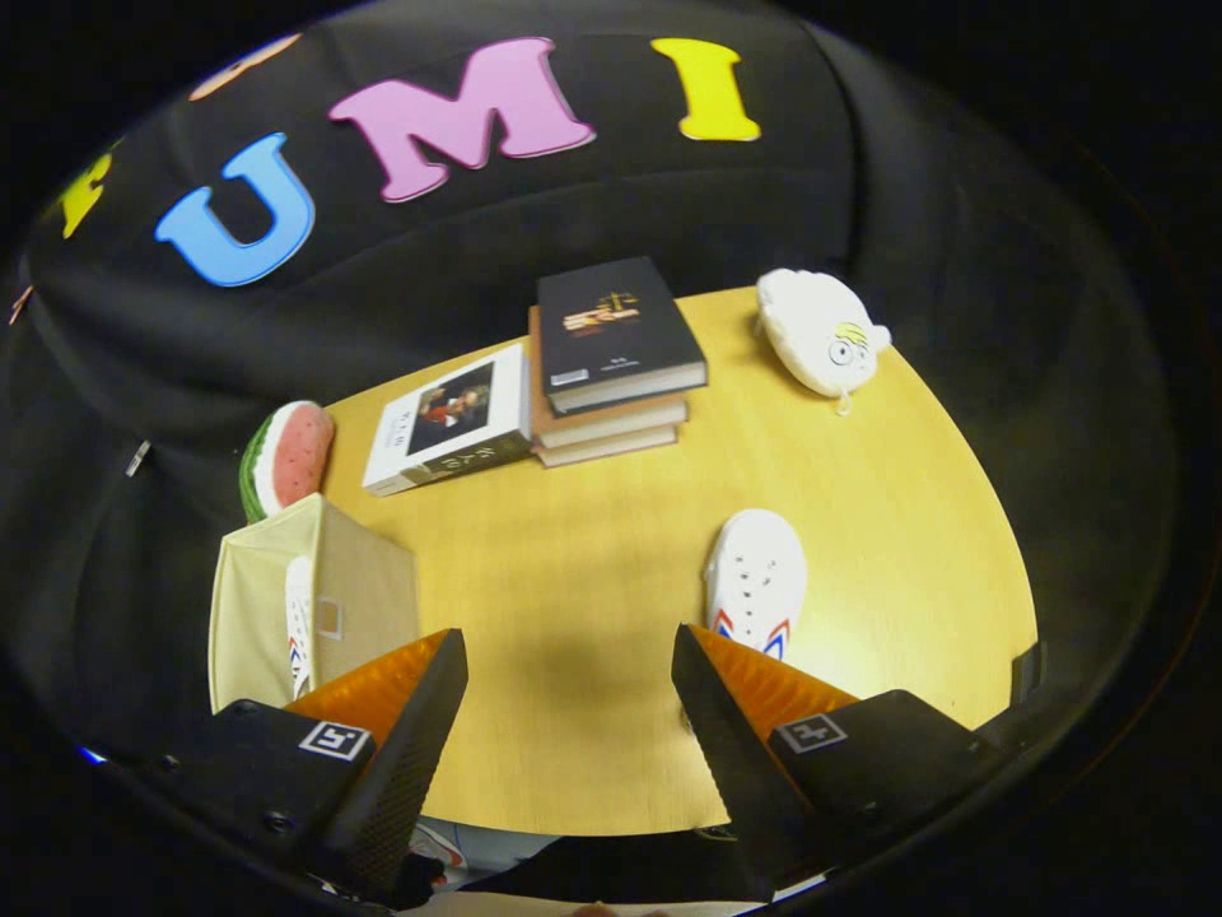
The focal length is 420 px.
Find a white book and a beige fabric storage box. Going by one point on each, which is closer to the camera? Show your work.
White book: pixel (665, 434), depth ≈ 46.0 cm
Beige fabric storage box: pixel (364, 577), depth ≈ 37.1 cm
Comparison: 37.1 < 46.0
Answer: beige fabric storage box
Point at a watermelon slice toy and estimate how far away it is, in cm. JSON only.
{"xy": [285, 456], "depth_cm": 54.2}
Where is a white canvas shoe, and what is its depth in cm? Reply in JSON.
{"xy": [755, 575], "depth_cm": 30.7}
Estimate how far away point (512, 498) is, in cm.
50.1
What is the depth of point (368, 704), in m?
0.086
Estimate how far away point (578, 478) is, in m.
0.489
